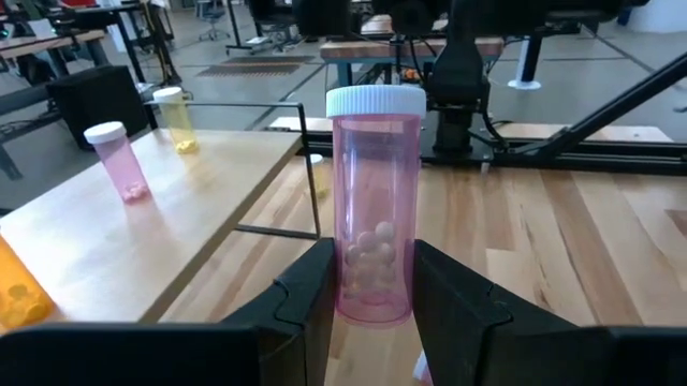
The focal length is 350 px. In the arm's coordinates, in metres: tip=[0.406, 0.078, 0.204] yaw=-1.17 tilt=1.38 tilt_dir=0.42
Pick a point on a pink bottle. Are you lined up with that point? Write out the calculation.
Pink bottle: at (376, 112)
Spot straight below the gripper: (378, 256)
Error right in the picture ≈ 0.002 m
Error up in the picture ≈ 0.001 m
Picture right, in the arm's axes = (cos(yaw), sin(yaw)) = (cos(-1.17), sin(-1.17)) = (0.390, -0.921)
Picture up, in the arm's axes = (-sin(yaw), cos(yaw)) = (0.921, 0.390)
Move = error right * picture right + error up * picture up = 0.002 * (0.390, -0.921) + 0.001 * (0.921, 0.390) = (0.002, -0.001) m
Goal = tip + move = (0.406, 0.078) + (0.002, -0.001) = (0.408, 0.077) m
Distance to move = sqrt(0.002^2 + (-0.001)^2) = 0.002 m
Lined up (within 0.02 m)? 0.002 < 0.02, so yes
